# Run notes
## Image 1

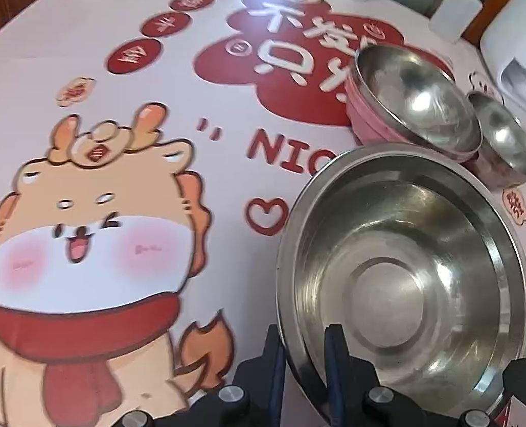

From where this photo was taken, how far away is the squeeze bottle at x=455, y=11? roughly 38.3 centimetres
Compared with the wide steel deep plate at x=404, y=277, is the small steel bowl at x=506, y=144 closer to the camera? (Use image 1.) no
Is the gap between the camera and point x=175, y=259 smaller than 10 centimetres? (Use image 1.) no
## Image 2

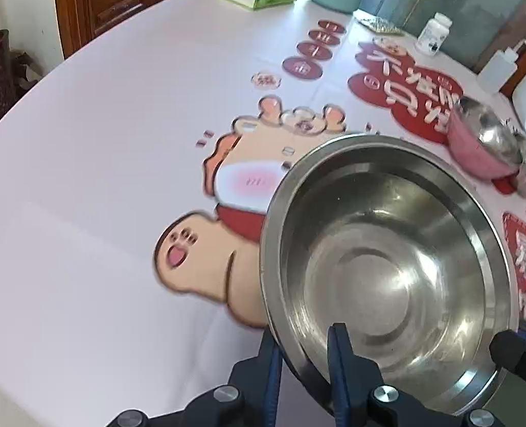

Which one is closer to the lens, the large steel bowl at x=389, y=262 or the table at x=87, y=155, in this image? the large steel bowl
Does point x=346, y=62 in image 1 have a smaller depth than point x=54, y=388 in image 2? no
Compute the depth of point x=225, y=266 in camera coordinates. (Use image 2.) roughly 23.2 centimetres
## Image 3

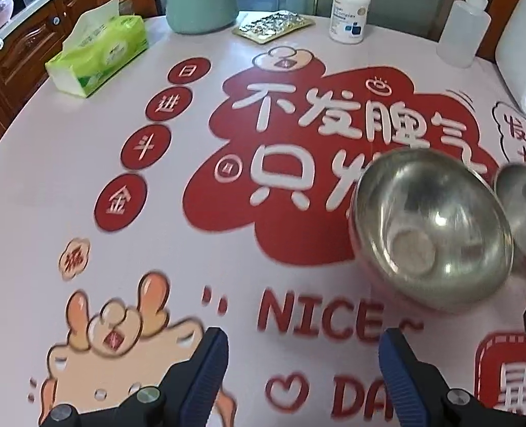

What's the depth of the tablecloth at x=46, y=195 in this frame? roughly 29.0 centimetres
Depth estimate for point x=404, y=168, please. roughly 20.1 centimetres
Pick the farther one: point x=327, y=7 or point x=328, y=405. point x=327, y=7
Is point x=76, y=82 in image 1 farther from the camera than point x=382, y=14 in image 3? no
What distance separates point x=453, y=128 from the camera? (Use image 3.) roughly 31.2 centimetres
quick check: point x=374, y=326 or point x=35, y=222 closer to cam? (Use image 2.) point x=374, y=326
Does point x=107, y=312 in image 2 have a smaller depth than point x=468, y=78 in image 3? yes
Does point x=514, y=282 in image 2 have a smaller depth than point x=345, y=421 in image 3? yes
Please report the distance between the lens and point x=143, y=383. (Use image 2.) roughly 17.7 centimetres
